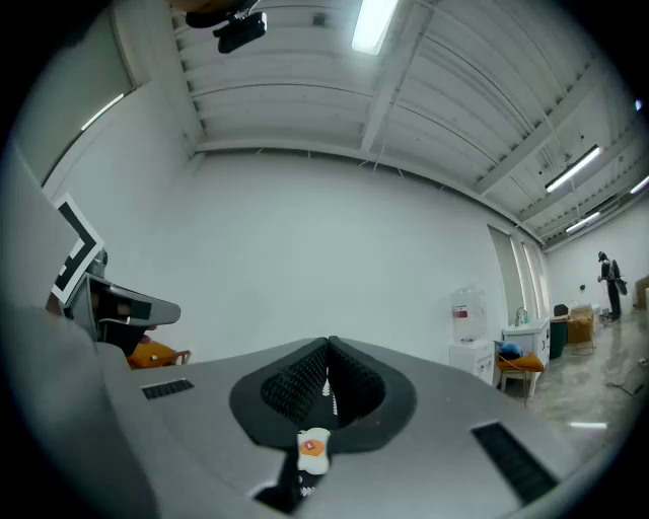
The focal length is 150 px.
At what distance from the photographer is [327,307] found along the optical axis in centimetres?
105.2

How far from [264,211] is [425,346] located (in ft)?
5.824

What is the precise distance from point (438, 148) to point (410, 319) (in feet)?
6.498

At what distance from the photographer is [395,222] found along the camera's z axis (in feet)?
4.627

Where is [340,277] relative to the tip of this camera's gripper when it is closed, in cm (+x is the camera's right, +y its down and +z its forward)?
(8.3, 6.8, 103.4)

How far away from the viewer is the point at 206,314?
880mm

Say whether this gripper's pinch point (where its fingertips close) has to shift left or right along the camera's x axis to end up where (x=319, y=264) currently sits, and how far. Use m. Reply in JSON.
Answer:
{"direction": "left", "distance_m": 0.069}

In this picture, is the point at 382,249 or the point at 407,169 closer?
the point at 382,249

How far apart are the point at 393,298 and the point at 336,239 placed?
2.179 feet

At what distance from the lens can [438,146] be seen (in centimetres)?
135.3

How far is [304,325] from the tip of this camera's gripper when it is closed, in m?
0.976

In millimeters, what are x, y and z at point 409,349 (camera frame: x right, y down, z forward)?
(623, 695, 1035)

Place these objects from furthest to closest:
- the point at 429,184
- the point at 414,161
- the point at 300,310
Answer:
1. the point at 429,184
2. the point at 414,161
3. the point at 300,310

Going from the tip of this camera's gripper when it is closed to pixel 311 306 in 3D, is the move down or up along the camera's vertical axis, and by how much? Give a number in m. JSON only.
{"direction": "down", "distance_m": 0.264}

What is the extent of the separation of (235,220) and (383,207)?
137.9cm

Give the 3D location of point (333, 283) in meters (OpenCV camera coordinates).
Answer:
(0.022, 0.163, 1.116)

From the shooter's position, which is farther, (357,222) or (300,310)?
(357,222)

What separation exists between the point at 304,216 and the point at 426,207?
1.410 m

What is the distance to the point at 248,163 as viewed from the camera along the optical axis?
1379mm

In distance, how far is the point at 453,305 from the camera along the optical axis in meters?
1.182

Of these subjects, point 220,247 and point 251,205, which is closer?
point 220,247

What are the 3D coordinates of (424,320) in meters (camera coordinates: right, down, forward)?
(0.796, 0.505, 1.130)

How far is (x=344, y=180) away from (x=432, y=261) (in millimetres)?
1201

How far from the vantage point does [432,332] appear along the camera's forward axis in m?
1.104

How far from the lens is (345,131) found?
53.25 inches

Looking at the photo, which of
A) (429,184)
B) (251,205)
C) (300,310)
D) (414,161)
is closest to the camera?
(300,310)

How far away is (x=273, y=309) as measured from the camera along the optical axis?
0.986 m
